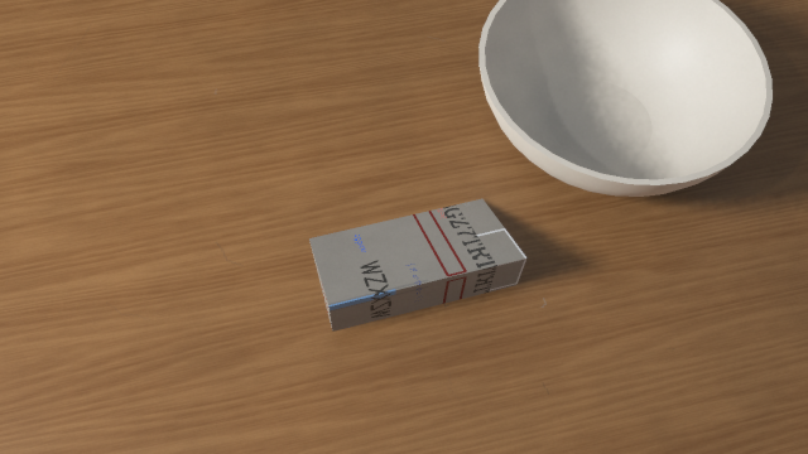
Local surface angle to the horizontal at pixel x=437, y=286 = 89 degrees
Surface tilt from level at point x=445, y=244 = 29 degrees
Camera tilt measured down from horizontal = 60 degrees
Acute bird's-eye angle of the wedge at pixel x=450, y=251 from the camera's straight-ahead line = 71 degrees
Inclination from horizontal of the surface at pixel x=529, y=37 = 55 degrees
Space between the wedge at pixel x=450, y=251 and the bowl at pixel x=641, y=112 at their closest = 1.2 in
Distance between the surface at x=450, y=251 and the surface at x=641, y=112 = 5.7 in
